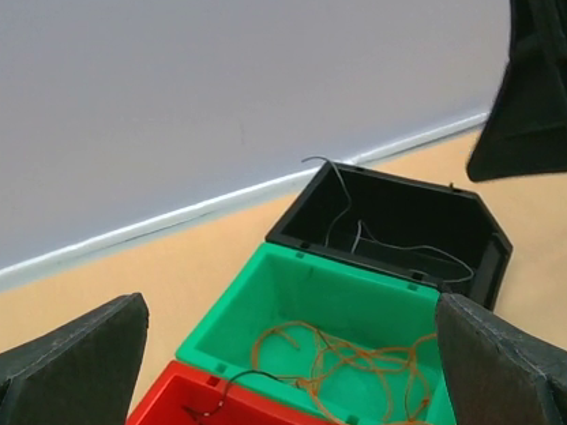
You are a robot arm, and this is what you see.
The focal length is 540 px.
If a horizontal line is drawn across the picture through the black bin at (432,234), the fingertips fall below it.
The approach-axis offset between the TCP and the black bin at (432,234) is 0.231 m.
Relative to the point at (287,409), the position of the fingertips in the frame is higher.
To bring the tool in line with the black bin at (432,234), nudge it right.
